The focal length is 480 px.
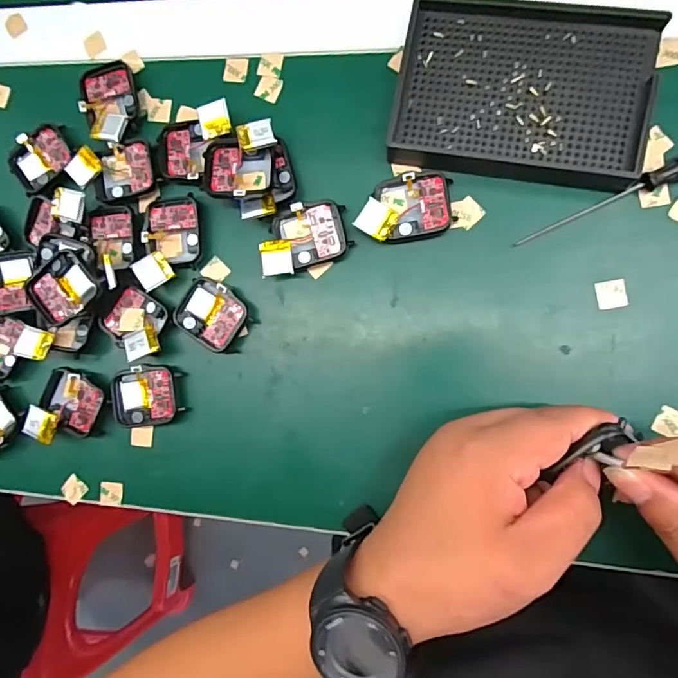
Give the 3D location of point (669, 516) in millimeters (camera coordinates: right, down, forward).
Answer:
(143, 76, 208)

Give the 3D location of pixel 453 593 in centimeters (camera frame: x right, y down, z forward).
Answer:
(4.9, 10.8, 20.5)

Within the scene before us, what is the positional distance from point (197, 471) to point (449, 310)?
18.9 cm

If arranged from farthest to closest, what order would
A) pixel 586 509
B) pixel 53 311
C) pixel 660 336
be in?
pixel 53 311 > pixel 660 336 > pixel 586 509

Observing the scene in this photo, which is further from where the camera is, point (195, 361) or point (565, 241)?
point (195, 361)

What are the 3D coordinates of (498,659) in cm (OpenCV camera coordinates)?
(8.1, 16.4, 24.6)

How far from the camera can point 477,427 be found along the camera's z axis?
226 millimetres

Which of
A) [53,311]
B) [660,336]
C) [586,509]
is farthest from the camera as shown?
[53,311]

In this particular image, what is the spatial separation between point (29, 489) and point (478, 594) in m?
0.30

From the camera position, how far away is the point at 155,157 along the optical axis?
312 mm

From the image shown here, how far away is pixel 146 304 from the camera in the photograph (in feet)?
1.02

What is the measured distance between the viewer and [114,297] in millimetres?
314

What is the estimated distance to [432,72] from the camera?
282mm

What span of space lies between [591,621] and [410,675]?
127 mm

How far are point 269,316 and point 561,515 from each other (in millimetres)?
195

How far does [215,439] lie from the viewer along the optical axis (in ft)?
1.01

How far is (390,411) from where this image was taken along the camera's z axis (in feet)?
0.97

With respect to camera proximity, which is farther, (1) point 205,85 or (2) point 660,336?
(1) point 205,85

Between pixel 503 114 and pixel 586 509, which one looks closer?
pixel 586 509

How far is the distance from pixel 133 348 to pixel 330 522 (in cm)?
16.2

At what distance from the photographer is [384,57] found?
11.79 inches

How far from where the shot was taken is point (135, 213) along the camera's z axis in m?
0.31

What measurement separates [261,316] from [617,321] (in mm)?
210
